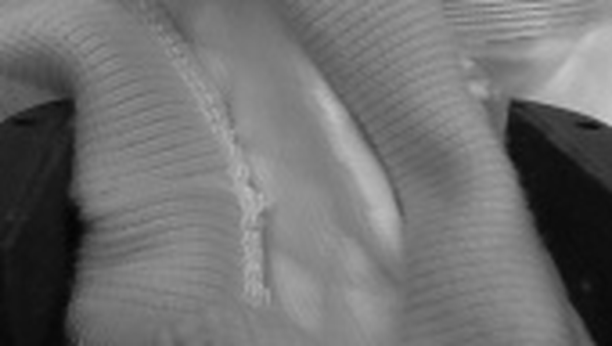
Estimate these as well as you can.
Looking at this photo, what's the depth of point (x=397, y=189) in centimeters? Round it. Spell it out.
Eight centimetres.

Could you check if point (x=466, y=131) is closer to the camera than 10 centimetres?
Yes.

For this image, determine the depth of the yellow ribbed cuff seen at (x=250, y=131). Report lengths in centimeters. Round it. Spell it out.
Eight centimetres.

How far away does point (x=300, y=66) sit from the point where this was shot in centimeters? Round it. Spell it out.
Eight centimetres.

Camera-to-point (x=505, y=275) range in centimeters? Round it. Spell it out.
Eight centimetres.

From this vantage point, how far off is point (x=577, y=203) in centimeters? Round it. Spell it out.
Eight centimetres.

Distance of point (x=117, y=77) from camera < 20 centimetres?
Yes.

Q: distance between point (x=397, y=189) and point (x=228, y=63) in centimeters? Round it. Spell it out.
Two centimetres.

